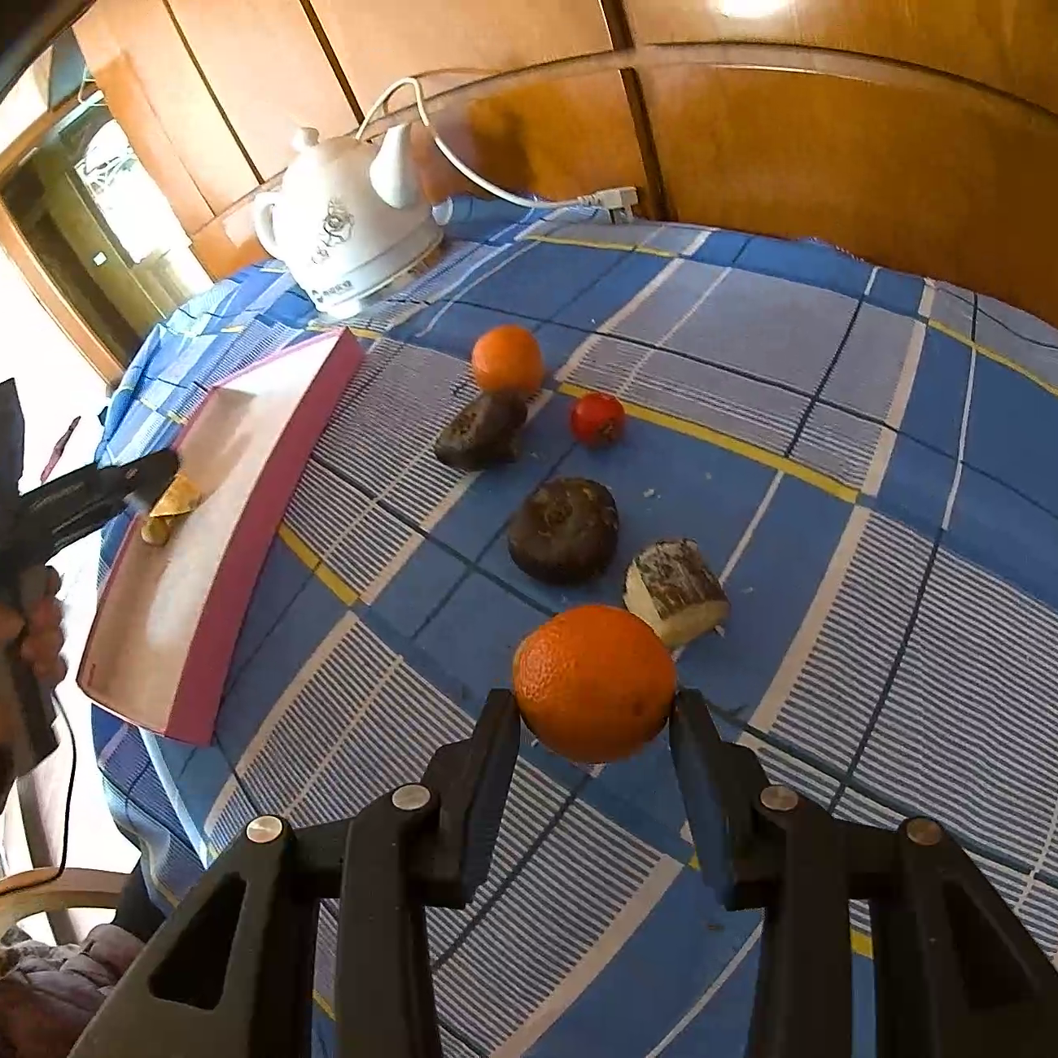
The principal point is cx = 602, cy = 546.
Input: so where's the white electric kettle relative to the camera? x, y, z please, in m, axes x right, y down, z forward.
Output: (-0.211, -0.275, 0.321)
